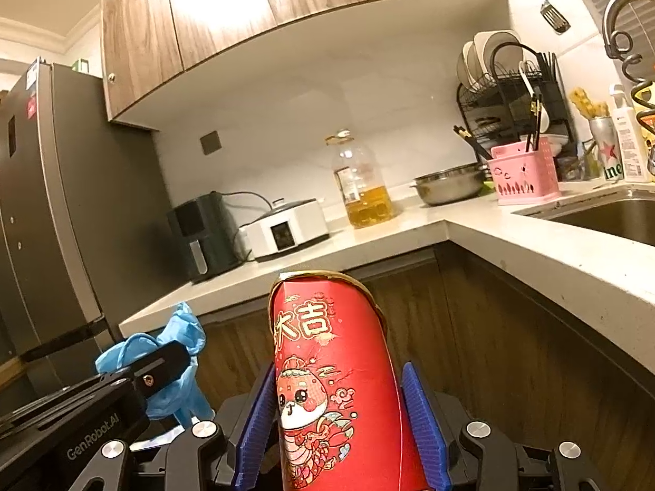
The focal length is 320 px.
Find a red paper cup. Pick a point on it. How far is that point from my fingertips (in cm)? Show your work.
Where the fingertips would meet: at (343, 378), depth ≈ 12.9 cm
Red paper cup: at (349, 452), depth ≈ 8.5 cm
Ahead = object depth - fingertip depth = 8.5 - 12.9 = -4.4 cm
Right of the fingertips ≈ 0.1 cm
Down from the fingertips ≈ 1.1 cm
Straight-line distance = √(ahead² + right² + down²) = √((-4.4)² + 0.1² + 1.1²) = 4.5 cm
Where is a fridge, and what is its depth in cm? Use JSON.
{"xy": [79, 250], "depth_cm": 72.2}
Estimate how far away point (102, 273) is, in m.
0.807
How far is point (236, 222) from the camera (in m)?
1.284
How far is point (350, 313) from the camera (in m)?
0.119
